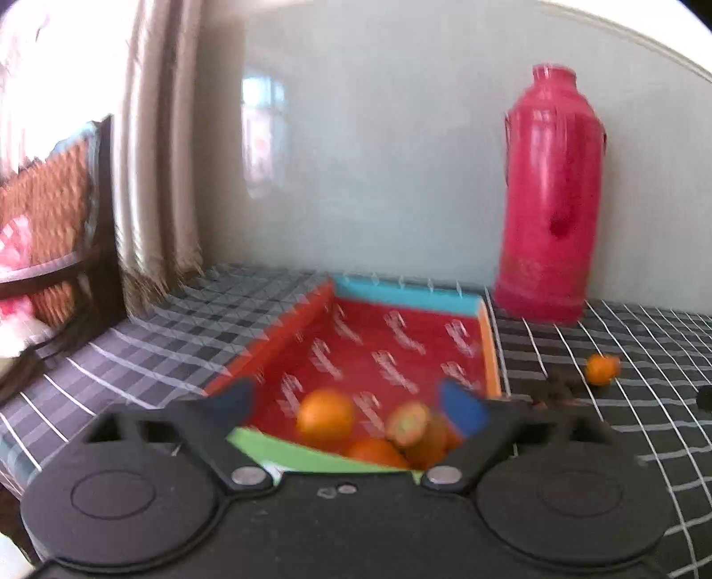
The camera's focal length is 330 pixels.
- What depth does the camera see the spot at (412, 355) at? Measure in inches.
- The spot at (412, 355) sits about 12.9 in away.
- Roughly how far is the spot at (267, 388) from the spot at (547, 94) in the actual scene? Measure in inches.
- I get 18.1 in.
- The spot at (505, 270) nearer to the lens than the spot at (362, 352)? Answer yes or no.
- No
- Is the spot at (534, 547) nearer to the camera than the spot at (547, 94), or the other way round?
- the spot at (534, 547)
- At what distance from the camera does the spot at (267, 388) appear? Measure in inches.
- 9.6 in.
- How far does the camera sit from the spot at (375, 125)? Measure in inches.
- The depth is 19.9 in.
